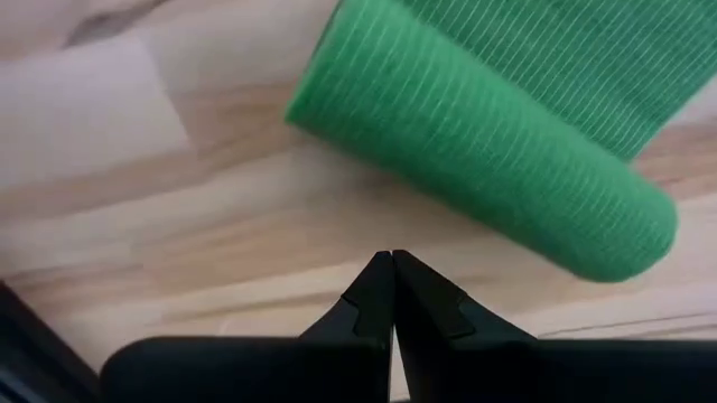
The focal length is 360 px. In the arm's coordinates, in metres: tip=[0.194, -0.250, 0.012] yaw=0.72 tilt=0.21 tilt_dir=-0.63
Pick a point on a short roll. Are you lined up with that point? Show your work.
Short roll: at (482, 162)
Where the gripper would land: (386, 223)
Gap right in the image: about 0.017 m
Gap up in the image: about 0.039 m
Image right, in the arm's axes = (cos(yaw), sin(yaw)) = (cos(0.72), sin(0.72)) = (0.752, 0.659)
Image up, in the arm's axes = (-sin(yaw), cos(yaw)) = (-0.659, 0.752)
Move = gap right * image right + gap up * image up = 0.017 * (0.752, 0.659) + 0.039 * (-0.659, 0.752) = (-0.013, 0.041) m
Target = tip + move = (0.194, -0.250) + (-0.013, 0.041) = (0.181, -0.209) m
Length of the move = sqrt((-0.013)^2 + 0.041^2) = 0.043 m
Lined up (within 0.02 m)? 0.043 >= 0.02, so no
